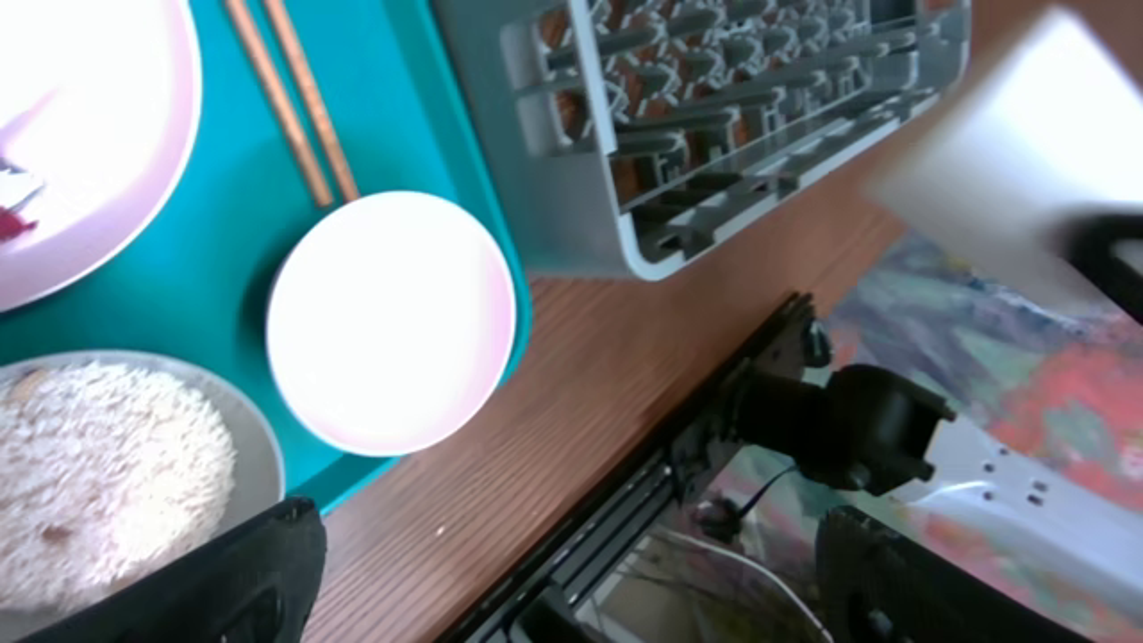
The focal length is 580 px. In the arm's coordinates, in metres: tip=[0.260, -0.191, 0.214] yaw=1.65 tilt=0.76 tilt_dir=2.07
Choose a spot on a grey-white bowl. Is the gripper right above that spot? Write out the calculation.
Grey-white bowl: at (259, 472)
Where the gripper would land: (273, 347)
Offset right in the picture ≈ -0.006 m
Offset up in the picture ≈ -0.056 m
Picture right, in the arm's axes = (cos(yaw), sin(yaw)) = (cos(1.65), sin(1.65)) = (-0.079, 0.997)
Picture up, in the arm's axes = (-sin(yaw), cos(yaw)) = (-0.997, -0.079)
Move = offset right * picture right + offset up * picture up = -0.006 * (-0.079, 0.997) + (-0.056) * (-0.997, -0.079) = (0.056, -0.002) m
Target = tip + move = (0.260, -0.191) + (0.056, -0.002) = (0.316, -0.193) m
Length of the move = sqrt(0.056^2 + (-0.002)^2) = 0.056 m
Lined up (within 0.02 m)? 0.056 >= 0.02, so no
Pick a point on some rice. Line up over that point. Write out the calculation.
Rice: at (116, 445)
Where the gripper would land: (273, 347)
Offset right in the picture ≈ -0.051 m
Offset up in the picture ≈ -0.038 m
Picture right, in the arm's axes = (cos(yaw), sin(yaw)) = (cos(1.65), sin(1.65)) = (-0.079, 0.997)
Picture up, in the arm's axes = (-sin(yaw), cos(yaw)) = (-0.997, -0.079)
Move = offset right * picture right + offset up * picture up = -0.051 * (-0.079, 0.997) + (-0.038) * (-0.997, -0.079) = (0.042, -0.048) m
Target = tip + move = (0.260, -0.191) + (0.042, -0.048) = (0.302, -0.239) m
Length of the move = sqrt(0.042^2 + (-0.048)^2) = 0.064 m
Lined up already (within 0.02 m)? 0.064 >= 0.02, so no
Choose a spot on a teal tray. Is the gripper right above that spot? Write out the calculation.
Teal tray: at (172, 302)
Where the gripper would land: (273, 347)
Offset right in the picture ≈ -0.027 m
Offset up in the picture ≈ 0.014 m
Picture right, in the arm's axes = (cos(yaw), sin(yaw)) = (cos(1.65), sin(1.65)) = (-0.079, 0.997)
Picture up, in the arm's axes = (-sin(yaw), cos(yaw)) = (-0.997, -0.079)
Move = offset right * picture right + offset up * picture up = -0.027 * (-0.079, 0.997) + 0.014 * (-0.997, -0.079) = (-0.012, -0.028) m
Target = tip + move = (0.260, -0.191) + (-0.012, -0.028) = (0.248, -0.219) m
Length of the move = sqrt((-0.012)^2 + (-0.028)^2) = 0.030 m
Lined up (within 0.02 m)? 0.030 >= 0.02, so no
